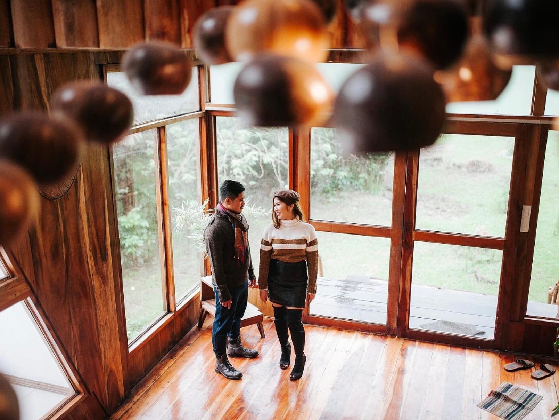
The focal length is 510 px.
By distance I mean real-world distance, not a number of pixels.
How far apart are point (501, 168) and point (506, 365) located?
156 cm

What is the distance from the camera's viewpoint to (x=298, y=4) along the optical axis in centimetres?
66

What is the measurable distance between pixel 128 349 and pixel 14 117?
3342mm

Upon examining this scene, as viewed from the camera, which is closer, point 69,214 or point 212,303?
point 69,214

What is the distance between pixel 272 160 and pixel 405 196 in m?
1.20

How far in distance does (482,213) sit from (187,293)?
2.65m

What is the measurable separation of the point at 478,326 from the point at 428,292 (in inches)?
19.6

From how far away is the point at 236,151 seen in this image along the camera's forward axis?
4660mm

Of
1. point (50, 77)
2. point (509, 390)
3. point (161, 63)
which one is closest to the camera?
point (161, 63)

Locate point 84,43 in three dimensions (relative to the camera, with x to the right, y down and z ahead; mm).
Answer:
(-431, -366, 1134)

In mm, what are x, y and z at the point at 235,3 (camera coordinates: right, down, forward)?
(-96, -448, 1115)

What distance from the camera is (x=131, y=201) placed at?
371cm

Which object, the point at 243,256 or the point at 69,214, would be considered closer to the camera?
the point at 69,214

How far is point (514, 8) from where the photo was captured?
551mm

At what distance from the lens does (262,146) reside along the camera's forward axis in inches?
179

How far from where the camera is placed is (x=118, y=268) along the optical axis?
354 centimetres

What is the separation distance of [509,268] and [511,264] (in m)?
0.04

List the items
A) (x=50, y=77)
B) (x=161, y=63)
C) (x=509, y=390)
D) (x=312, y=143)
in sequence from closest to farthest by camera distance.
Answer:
(x=161, y=63)
(x=50, y=77)
(x=509, y=390)
(x=312, y=143)

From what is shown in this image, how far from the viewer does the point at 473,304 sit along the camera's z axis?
14.2 feet

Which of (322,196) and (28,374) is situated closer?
(28,374)

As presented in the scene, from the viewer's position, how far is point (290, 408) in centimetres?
354

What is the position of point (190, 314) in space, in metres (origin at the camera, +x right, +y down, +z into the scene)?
(-0.81, 0.95, 4.70)

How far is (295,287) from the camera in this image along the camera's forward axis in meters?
3.73
